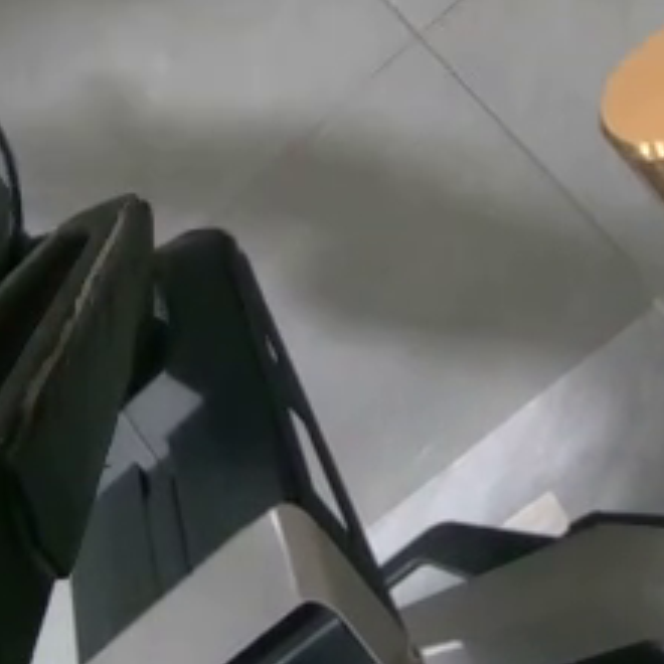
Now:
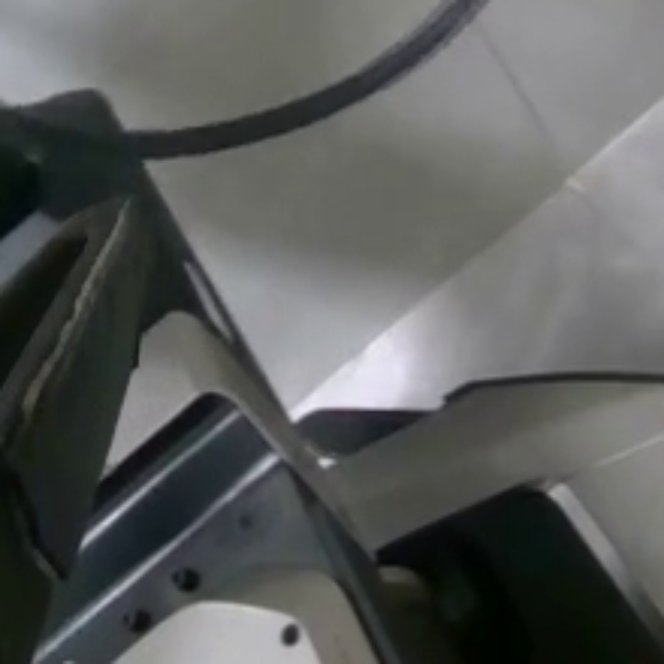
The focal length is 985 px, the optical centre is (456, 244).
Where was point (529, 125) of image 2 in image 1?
[611, 257]
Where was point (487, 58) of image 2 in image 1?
[558, 205]
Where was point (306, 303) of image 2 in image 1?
[389, 419]
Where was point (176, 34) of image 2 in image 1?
[238, 201]
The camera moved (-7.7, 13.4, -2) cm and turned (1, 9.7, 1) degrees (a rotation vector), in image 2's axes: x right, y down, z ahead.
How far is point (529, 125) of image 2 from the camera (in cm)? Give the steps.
In image 1: (611, 257)
Lens distortion: small
With the camera's turn undone = (611, 257) rotated by (-1, -9.7, -1) degrees = (443, 273)
Parallax in y = 273 - 125 = 148 px
Pixels from centre = 273 - 244 = 29 px
Depth = (focal length * move down - pixels from centre * move ahead) / parallax = (985 * 13.4 - 29 * (-2)) / 148 = (13199 - (-58)) / 148 = 13257 / 148 = 89.6 cm
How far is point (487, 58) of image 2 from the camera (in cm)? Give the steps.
In image 1: (558, 205)
Lens distortion: small
With the camera's turn undone = (558, 205) rotated by (-1, -9.7, -1) degrees = (390, 222)
Parallax in y = 222 - 58 = 164 px
Pixels from centre = 222 - 244 = -22 px
Depth = (focal length * move down - pixels from centre * move ahead) / parallax = (985 * 13.4 - (-22) * (-2)) / 164 = (13199 - 44) / 164 = 13155 / 164 = 80.2 cm
